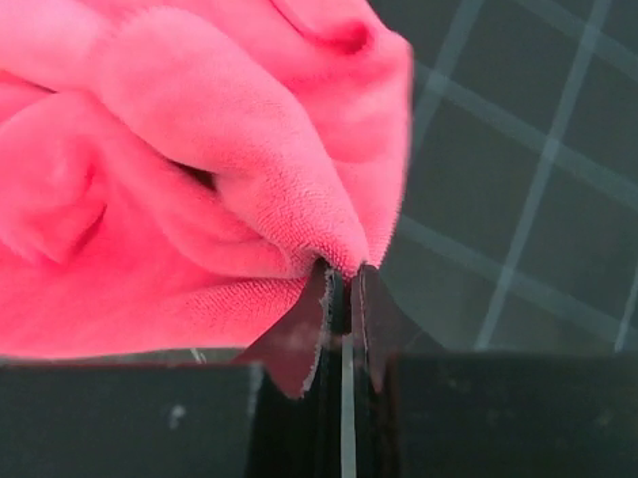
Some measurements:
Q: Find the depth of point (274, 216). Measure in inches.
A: 5.4 in from the camera.
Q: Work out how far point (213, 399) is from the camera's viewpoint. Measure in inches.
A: That's 1.3 in.
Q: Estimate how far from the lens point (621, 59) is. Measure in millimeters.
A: The depth is 418 mm.
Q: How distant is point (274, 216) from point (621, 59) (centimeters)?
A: Just about 41.1 cm.
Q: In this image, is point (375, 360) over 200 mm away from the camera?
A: Nope.
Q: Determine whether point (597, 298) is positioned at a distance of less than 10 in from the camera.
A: Nope.
